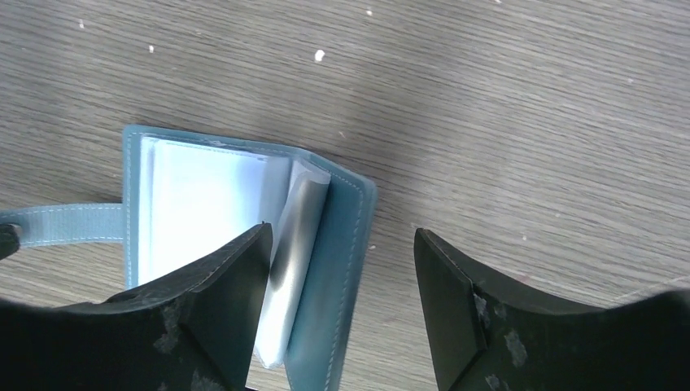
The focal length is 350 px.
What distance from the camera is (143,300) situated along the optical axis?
7.2cm

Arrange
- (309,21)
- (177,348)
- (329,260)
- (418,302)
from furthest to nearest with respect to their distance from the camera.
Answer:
(418,302)
(309,21)
(329,260)
(177,348)

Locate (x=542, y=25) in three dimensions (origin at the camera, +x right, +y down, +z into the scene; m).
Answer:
(0.087, -0.076, 0.154)

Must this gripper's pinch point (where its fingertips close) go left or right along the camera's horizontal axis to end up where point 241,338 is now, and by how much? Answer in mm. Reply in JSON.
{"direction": "left", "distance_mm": 30}

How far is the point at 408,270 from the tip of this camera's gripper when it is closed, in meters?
0.054

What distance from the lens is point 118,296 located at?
0.078 meters

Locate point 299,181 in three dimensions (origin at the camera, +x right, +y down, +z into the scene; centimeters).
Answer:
(-1.8, -0.6, 13.8)

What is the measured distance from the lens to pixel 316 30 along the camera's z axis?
0.526 ft

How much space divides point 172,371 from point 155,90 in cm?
14.7

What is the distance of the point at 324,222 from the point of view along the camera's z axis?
142 millimetres

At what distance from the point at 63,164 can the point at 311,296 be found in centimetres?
15.1

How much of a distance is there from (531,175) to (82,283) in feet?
0.817

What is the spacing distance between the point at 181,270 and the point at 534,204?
159 millimetres

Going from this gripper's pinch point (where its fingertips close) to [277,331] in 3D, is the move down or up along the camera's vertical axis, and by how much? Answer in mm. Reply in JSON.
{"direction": "down", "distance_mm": 40}

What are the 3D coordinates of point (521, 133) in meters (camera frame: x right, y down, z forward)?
(0.083, -0.030, 0.165)

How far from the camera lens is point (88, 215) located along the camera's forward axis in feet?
0.572

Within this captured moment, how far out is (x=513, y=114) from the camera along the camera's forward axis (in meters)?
0.164

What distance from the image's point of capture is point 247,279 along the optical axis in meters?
0.117

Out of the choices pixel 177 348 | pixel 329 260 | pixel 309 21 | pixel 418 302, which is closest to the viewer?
pixel 177 348

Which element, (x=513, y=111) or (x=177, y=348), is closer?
(x=177, y=348)

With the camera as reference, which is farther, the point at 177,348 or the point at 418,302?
the point at 418,302

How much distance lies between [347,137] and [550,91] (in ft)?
0.314

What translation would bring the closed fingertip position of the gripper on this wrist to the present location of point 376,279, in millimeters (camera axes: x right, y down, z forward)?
(19, 27, 37)

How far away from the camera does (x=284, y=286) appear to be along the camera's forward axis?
144 millimetres

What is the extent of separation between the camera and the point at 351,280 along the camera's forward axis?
12.7cm

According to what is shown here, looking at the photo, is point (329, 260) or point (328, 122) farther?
point (328, 122)

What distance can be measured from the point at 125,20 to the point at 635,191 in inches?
10.12
